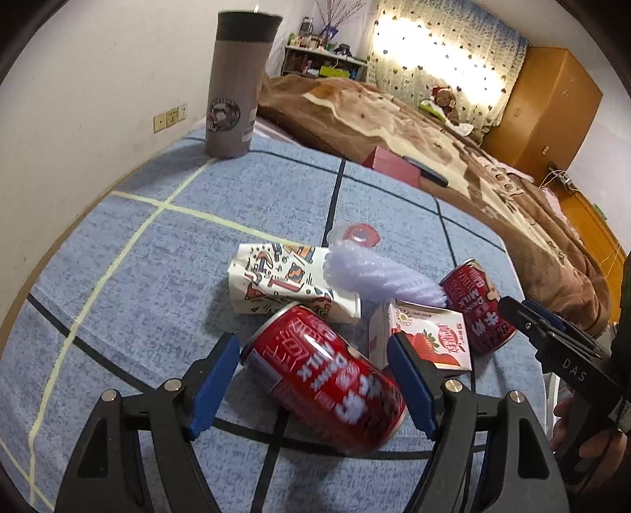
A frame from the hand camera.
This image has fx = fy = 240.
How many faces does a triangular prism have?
Five faces
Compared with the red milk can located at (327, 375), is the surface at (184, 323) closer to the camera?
nope
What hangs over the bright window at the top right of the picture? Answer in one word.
Curtain
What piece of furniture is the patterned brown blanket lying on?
The patterned brown blanket is lying on a bed.
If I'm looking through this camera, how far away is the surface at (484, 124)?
164.4 cm
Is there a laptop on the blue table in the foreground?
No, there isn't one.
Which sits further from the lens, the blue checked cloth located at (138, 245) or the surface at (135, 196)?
the surface at (135, 196)
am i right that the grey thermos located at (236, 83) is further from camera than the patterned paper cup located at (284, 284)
yep
